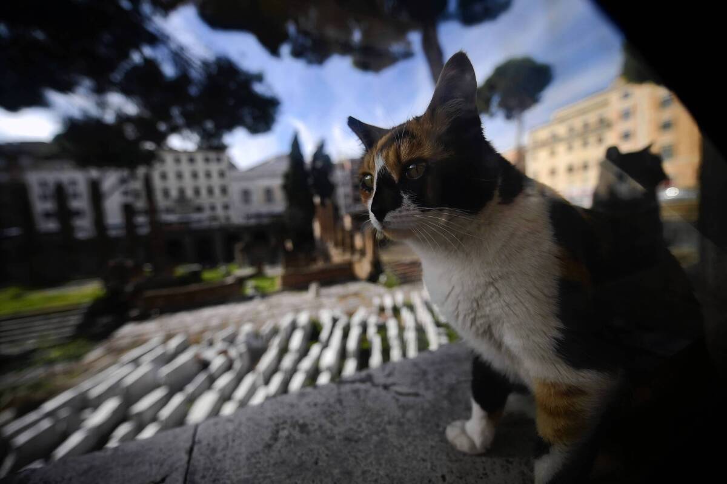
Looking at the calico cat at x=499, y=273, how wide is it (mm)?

roughly 150 mm

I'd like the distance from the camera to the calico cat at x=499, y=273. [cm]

roughly 25.8 cm

